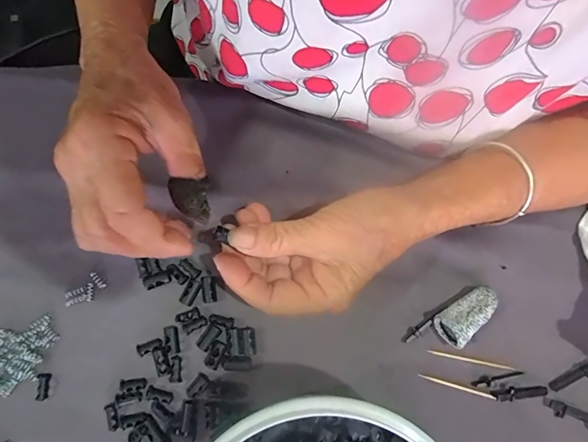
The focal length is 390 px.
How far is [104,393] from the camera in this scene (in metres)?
0.265

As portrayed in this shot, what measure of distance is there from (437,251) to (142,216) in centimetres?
20.5

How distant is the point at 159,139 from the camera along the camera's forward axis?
8.19 inches

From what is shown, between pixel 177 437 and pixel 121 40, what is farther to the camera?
pixel 177 437

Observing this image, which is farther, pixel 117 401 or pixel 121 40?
pixel 117 401

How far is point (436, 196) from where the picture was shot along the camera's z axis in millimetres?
237

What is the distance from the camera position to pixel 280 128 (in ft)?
0.992

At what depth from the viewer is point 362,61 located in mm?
230

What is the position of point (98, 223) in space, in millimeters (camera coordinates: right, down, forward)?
(-100, 1, 199)

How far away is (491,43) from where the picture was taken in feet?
0.631

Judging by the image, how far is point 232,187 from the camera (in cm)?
30.3

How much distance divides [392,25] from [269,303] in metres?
0.166

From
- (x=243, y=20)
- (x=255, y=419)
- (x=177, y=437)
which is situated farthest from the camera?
(x=177, y=437)

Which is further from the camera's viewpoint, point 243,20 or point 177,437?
point 177,437

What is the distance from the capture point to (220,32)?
0.254 meters

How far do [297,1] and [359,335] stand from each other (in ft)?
0.702

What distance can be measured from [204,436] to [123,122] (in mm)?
205

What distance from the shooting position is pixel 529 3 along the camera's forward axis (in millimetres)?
170

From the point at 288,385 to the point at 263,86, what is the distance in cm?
20.9

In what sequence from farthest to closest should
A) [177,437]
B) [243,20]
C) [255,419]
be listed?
[177,437] → [243,20] → [255,419]

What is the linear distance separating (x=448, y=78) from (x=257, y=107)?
0.471ft

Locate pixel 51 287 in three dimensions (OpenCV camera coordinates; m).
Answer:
(-0.174, 0.048, 0.279)

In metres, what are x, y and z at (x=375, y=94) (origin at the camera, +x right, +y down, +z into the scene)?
(0.052, -0.081, 0.247)
